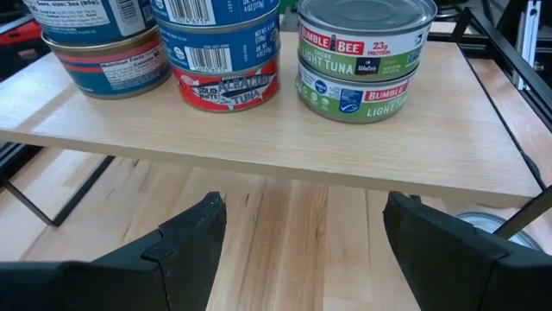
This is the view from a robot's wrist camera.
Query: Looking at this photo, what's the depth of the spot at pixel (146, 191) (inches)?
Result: Roughly 14.9 inches.
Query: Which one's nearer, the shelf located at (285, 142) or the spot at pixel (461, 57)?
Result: It looks like the shelf located at (285, 142) is nearer.
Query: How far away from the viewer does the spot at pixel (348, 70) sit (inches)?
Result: 7.1 inches or so.
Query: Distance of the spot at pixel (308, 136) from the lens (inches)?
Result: 8.1 inches, roughly.
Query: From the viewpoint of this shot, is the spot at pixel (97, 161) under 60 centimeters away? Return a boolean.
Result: true
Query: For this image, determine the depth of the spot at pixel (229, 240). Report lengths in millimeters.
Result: That's 327 millimeters.
